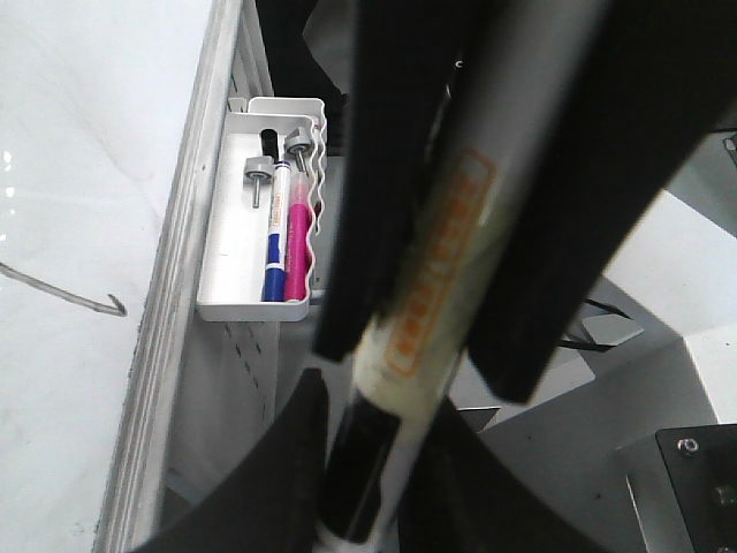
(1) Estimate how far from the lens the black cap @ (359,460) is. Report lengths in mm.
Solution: 87 mm
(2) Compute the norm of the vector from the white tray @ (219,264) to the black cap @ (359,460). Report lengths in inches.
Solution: 13.5 in
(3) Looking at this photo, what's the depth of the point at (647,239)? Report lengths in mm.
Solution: 442 mm
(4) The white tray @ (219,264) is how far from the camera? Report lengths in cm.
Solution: 41.1 cm
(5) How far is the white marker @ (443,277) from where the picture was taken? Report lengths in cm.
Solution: 7.8 cm
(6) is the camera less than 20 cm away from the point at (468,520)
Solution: yes
